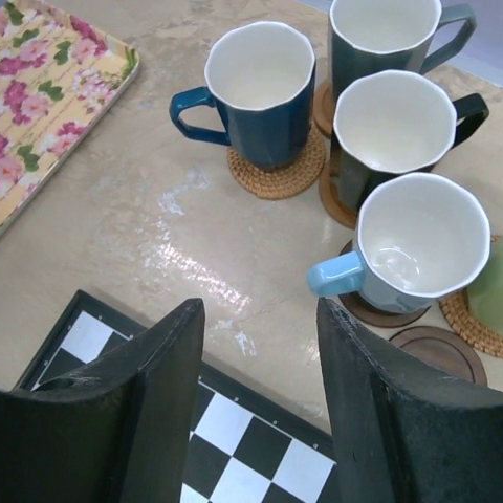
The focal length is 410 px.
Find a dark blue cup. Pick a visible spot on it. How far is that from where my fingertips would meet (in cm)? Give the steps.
Where the fingertips would meet: at (259, 307), depth ≈ 14.9 cm
Dark blue cup: at (260, 67), depth ≈ 32.1 cm
Forward = object depth - fingertip depth = 32.1 - 14.9 = 17.2 cm
Right of the fingertips ≈ -0.1 cm
Down from the fingertips ≈ -16.7 cm
Straight-line distance = √(forward² + right² + down²) = √(17.2² + (-0.1)² + (-16.7)²) = 24.0 cm
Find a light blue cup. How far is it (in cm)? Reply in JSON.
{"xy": [405, 235], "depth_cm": 32.1}
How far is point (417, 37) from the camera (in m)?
0.309
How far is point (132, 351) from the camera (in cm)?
9.4
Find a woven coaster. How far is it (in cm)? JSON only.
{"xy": [286, 182], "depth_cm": 40.2}
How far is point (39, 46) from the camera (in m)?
0.491
